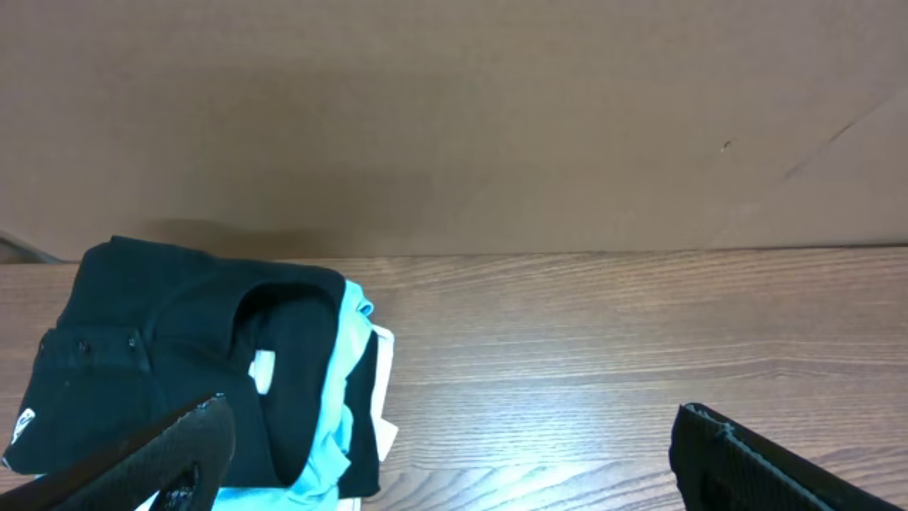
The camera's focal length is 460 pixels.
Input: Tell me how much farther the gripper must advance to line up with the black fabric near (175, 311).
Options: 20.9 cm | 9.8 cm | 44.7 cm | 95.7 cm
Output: 20.9 cm
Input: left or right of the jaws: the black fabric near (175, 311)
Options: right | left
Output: left
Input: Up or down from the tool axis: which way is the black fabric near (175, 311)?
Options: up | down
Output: down
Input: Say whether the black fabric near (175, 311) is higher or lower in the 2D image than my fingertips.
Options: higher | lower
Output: higher
